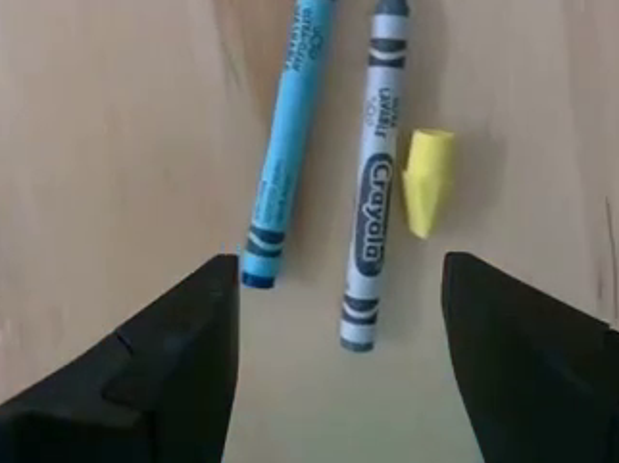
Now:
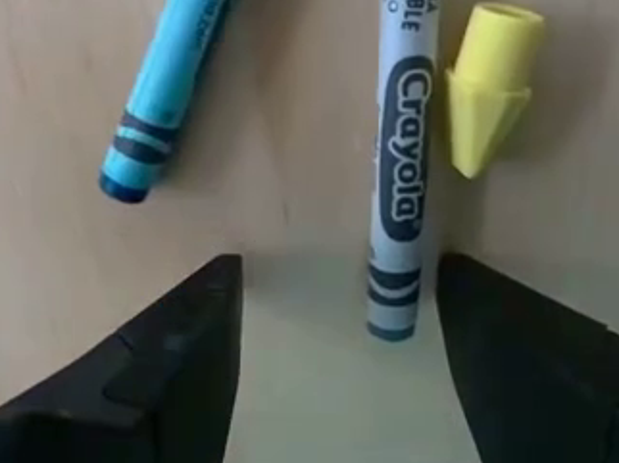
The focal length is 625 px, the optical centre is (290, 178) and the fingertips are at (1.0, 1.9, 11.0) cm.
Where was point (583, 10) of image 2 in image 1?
[484, 134]
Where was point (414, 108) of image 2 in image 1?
[380, 186]
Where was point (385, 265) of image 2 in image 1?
[355, 294]
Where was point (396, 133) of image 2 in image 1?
[369, 201]
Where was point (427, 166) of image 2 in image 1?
[387, 226]
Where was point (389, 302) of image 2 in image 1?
[357, 322]
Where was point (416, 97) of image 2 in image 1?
[381, 179]
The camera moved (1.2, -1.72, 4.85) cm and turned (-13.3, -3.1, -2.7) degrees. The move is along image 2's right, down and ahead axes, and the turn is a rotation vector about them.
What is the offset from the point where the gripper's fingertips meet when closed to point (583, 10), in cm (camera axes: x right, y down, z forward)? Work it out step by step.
Same point in image 1: (484, 134)
Lens distortion: small
Without the rotation = (484, 134) rotated by (13.3, 3.1, 2.7) degrees = (537, -8)
Parallax in x = 537 - 583 = -46 px
Pixels from centre = 537 - 290 = 247 px
Depth = (focal length * move right - pixels from centre * move ahead) / parallax = (625 * 1.2 - 247 * 4.85) / (-46) = (750 - 1197.95) / (-46) = -447.95 / (-46) = 9.7 cm
Right of the camera = (x - centre x) * depth / focal length = (583 - 290) * 9.7 / 625 = 4.5 cm
Down from the camera = (y - centre y) * depth / focal length = (10 - 178) * 9.7 / 625 = -2.6 cm
Offset = (right, down, depth) - fingertips = (4.5, -2.6, 9.7) - (1.0, 1.9, 11.0) = (3.5, -4.5, -1.3) cm
If I closed now, would that point be between the fingertips? no
